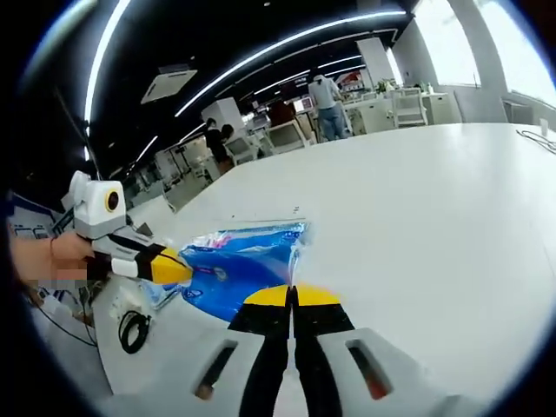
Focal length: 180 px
Give me the depth of the spot at pixel (172, 118). Answer in m.
Answer:
4.35
Quick one: depth of the spot at pixel (183, 81), in m?
Answer:
2.58
How far back from the lens is the spot at pixel (335, 288), in m?
Answer:
0.21
